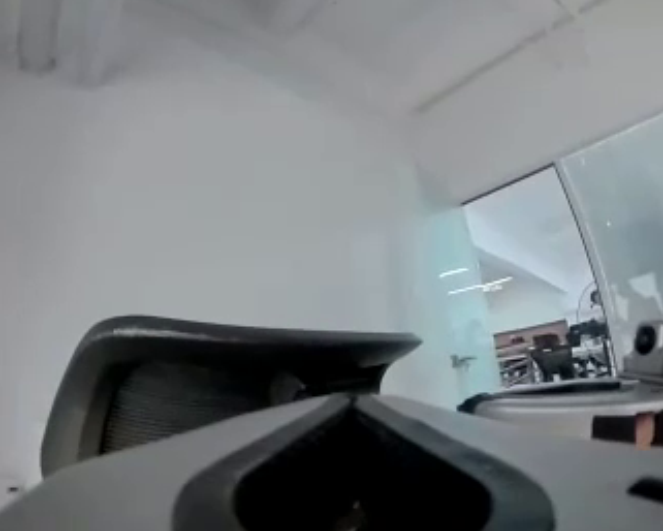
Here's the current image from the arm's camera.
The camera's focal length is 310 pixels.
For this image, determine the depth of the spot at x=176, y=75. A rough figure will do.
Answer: 4 feet.
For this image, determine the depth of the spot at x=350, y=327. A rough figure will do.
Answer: 5 feet.
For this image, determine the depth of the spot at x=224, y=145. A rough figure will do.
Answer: 5 feet.
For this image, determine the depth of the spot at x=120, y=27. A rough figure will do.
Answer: 4 feet.
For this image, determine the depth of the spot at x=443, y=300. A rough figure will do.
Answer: 7 feet.
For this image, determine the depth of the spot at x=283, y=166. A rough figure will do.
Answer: 5 feet.
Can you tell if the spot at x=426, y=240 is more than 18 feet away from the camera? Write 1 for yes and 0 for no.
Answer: 0
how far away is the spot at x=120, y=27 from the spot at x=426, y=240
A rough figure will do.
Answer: 7 feet.
